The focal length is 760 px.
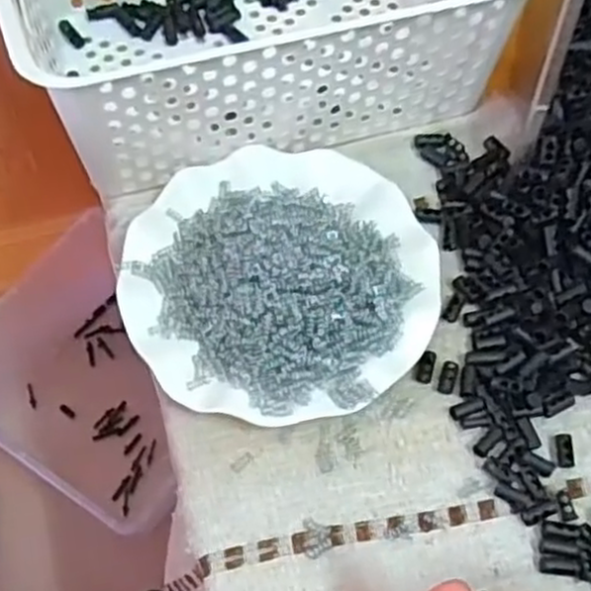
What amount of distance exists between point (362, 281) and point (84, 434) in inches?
23.95

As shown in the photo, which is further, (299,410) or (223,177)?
(223,177)

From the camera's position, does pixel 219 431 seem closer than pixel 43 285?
Yes

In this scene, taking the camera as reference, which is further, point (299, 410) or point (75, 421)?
point (75, 421)

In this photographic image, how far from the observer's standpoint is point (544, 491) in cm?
40.4

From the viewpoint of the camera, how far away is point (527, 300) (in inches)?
17.92

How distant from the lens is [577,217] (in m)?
0.464

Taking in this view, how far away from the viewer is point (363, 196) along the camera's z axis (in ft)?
1.595

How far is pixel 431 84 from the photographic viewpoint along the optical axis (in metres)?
0.497

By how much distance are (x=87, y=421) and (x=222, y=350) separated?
571 millimetres

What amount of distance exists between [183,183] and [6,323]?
53.7 centimetres

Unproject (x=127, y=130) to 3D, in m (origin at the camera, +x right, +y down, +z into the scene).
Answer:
(-0.096, -0.093, 0.447)

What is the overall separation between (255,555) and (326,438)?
0.076 m

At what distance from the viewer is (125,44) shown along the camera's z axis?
567 millimetres

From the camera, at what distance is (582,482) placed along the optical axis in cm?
41.3

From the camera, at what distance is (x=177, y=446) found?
0.419 metres

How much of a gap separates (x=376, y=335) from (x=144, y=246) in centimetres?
14.9

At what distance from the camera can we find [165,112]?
0.447 metres

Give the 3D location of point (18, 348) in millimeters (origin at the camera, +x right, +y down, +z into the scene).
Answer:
(-343, 67, 934)

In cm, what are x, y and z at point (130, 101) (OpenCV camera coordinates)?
(-9.1, -10.5, 43.1)

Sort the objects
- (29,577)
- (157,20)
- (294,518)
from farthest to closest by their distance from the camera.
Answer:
(29,577), (157,20), (294,518)

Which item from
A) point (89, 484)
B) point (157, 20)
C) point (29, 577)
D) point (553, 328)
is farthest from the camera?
point (89, 484)

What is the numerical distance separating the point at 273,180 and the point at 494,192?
138 mm
